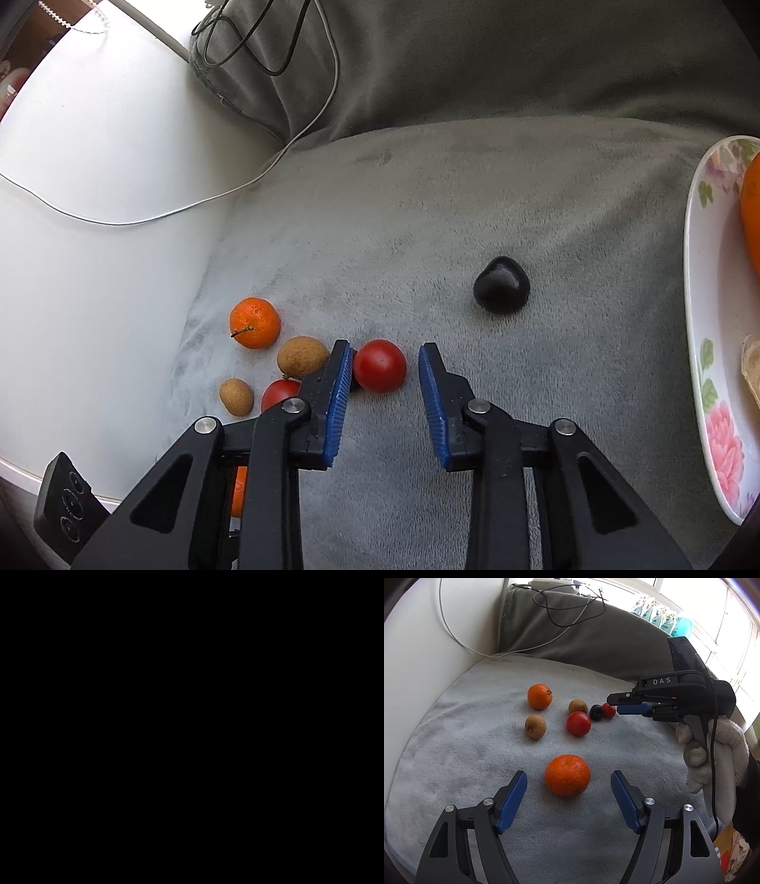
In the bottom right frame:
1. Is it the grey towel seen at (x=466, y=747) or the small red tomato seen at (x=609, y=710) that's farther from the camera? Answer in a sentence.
Ranking the grey towel seen at (x=466, y=747) and the small red tomato seen at (x=609, y=710) by depth, the farther comes out as the small red tomato.
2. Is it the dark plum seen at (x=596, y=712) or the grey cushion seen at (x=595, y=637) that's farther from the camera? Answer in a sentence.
Ranking the dark plum seen at (x=596, y=712) and the grey cushion seen at (x=595, y=637) by depth, the farther comes out as the grey cushion.
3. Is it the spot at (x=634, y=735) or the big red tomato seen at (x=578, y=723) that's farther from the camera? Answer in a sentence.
Ranking the spot at (x=634, y=735) and the big red tomato seen at (x=578, y=723) by depth, the farther comes out as the spot at (x=634, y=735).
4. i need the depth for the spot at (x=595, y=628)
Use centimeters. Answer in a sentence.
Relative to the camera, the spot at (x=595, y=628) sits at a depth of 28.9 cm.
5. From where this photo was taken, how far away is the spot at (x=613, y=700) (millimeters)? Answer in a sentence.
From the lens, the spot at (x=613, y=700) is about 202 mm away.
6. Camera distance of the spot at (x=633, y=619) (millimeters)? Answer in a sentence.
The range from the camera to the spot at (x=633, y=619) is 257 mm.
